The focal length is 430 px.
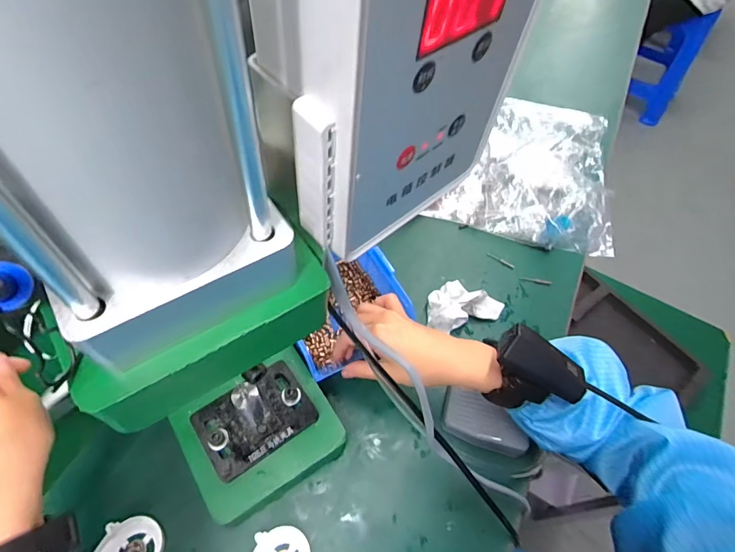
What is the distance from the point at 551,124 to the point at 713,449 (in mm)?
521

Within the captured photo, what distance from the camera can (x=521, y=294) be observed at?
527 millimetres

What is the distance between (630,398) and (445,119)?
1.076ft

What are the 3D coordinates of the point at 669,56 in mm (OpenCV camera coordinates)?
(1312, -952, 1850)

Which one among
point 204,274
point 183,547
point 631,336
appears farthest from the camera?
point 631,336

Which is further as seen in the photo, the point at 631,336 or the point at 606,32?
the point at 606,32

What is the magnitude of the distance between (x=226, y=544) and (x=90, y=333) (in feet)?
1.08

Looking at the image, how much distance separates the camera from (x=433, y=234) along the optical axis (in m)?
0.57

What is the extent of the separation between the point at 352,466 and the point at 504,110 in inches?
23.85

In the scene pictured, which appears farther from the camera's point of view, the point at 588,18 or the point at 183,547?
the point at 588,18

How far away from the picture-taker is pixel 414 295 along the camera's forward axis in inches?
20.75

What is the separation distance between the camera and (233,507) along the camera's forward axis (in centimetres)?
35.0

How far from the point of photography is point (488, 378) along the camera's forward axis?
1.174 ft

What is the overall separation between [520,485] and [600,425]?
10.4 cm

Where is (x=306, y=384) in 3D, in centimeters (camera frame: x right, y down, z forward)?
(-5.8, 10.2, 40.2)

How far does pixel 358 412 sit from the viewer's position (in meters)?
0.44

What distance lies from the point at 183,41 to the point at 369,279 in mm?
417

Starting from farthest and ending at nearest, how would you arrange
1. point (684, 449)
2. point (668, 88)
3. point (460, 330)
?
point (668, 88), point (460, 330), point (684, 449)

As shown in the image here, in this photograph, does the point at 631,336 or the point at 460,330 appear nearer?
the point at 460,330

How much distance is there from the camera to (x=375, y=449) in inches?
16.48

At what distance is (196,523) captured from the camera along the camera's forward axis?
0.37 meters

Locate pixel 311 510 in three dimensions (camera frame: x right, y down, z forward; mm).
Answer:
(-51, 211, 384)

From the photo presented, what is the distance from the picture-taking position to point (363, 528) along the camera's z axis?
380mm
